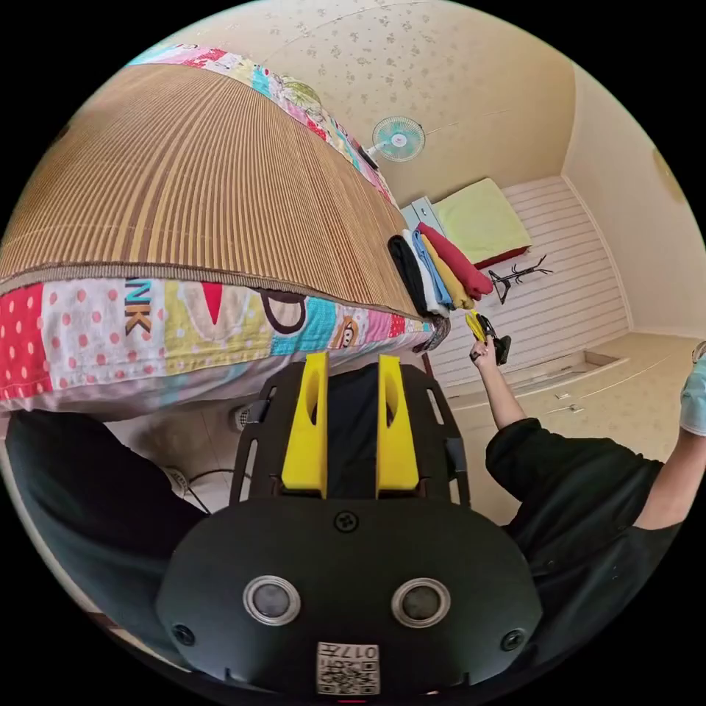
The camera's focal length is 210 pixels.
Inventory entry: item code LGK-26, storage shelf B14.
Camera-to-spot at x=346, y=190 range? 63.8 cm
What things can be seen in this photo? A bed with a striped brown mat and patterned fabric edging, coloured clothes or cloths, an electric appliance with round blades, a black and yellow gripper, and a person in dark clothing.
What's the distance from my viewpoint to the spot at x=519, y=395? 172.4 cm
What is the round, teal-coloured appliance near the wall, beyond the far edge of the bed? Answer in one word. Fan
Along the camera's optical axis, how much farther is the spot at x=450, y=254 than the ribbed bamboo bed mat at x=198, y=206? 62.1 cm
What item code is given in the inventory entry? The item code is LGK-26.
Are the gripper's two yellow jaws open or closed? Open
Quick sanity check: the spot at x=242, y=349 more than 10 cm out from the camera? yes
